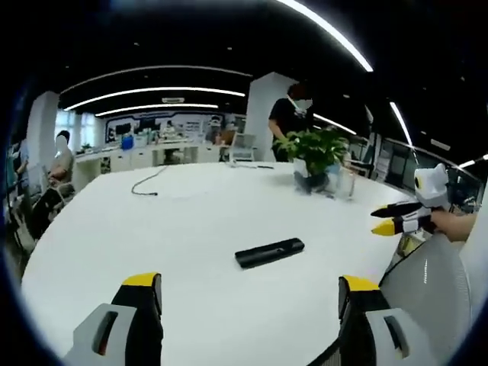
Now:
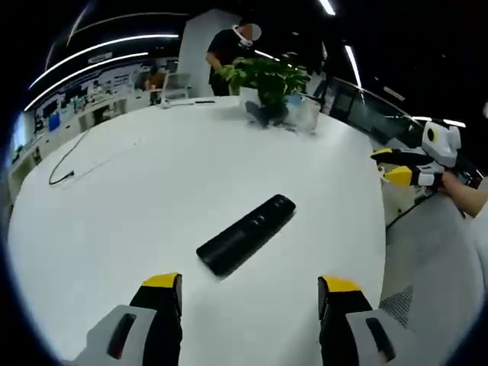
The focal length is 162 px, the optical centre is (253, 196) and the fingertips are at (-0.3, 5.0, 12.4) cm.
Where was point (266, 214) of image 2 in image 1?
[284, 247]
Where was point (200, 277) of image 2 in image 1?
[232, 267]
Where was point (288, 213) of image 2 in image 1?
[298, 249]
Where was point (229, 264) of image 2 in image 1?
[252, 263]
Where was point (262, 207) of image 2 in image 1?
[283, 242]
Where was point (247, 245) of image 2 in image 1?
[265, 258]
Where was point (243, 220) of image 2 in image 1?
[268, 246]
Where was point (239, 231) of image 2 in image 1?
[263, 250]
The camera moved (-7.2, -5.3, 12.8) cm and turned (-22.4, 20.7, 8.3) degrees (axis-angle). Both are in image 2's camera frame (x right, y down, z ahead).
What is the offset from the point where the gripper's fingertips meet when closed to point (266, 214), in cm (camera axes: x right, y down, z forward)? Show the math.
In image 1: (284, 247)
Lens distortion: too large to triangulate
Depth by eye ≈ 20.8 cm
Right of the camera = (x − centre x) × depth ÷ focal length = (266 − 253) × 20.8 ÷ 162 = 1.7 cm
Down from the camera = (y − centre y) × depth ÷ focal length = (214 − 196) × 20.8 ÷ 162 = 2.3 cm
Offset = (right, down, depth) − fingertips = (1.7, 2.3, 20.8) − (-0.3, 5.0, 12.4) = (2.0, -2.7, 8.4) cm
Between the fingers? no
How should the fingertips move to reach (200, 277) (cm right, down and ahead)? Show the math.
In image 1: (232, 267)
Lens distortion: large, but it has little effect on this depth
Without the rotation = (232, 267) rotated by (22.4, -20.7, -8.3) degrees = (178, 209)
Disparity in y = 209 − 277 = -68 px
Pixels from centre = 209 − 196 = 13 px
Depth = (focal length × move down − pixels from centre × move ahead) ÷ disparity = (162 × (-5.3) − 13 × 12.8) ÷ (-68) = (-858.6 − 166.4) ÷ (-68) = -1025 ÷ (-68) = 15.1 cm
Right of the camera ≈ -5.5 cm
Down from the camera ≈ 8.6 cm
Offset = (right, down, depth) − fingertips = (-5.5, 8.6, 15.1) − (-0.3, 5.0, 12.4) = (-5.2, 3.6, 2.7) cm
Between the fingers? no
